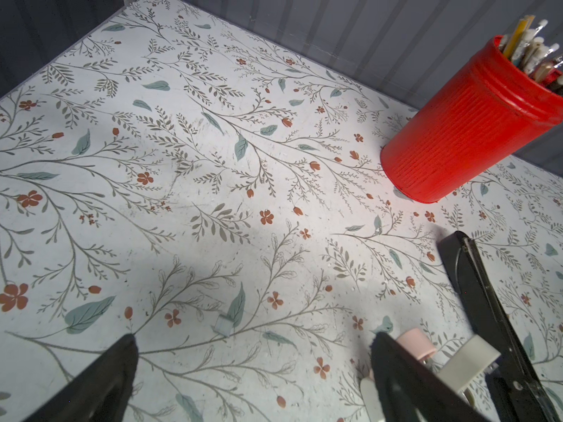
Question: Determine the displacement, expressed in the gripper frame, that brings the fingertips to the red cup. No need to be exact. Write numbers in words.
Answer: Right by two hundred thirty-four millimetres, up by sixty-six millimetres and forward by one hundred eighty-two millimetres

